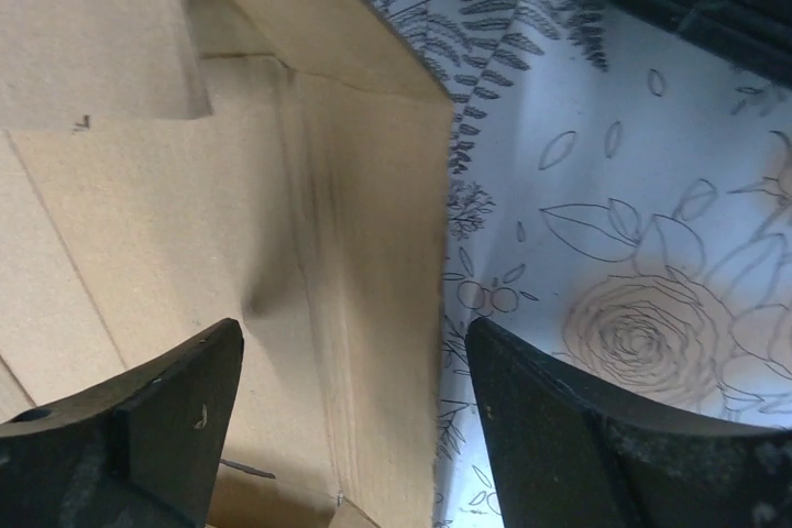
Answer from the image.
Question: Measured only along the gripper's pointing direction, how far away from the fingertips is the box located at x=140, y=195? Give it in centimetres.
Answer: 3.6

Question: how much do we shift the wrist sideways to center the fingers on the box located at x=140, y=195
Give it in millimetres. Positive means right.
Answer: -70

